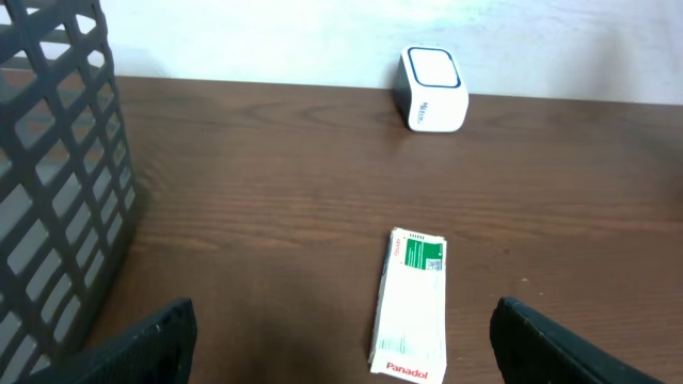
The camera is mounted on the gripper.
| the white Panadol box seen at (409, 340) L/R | Right |
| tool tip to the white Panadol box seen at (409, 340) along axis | 0.110 metres |
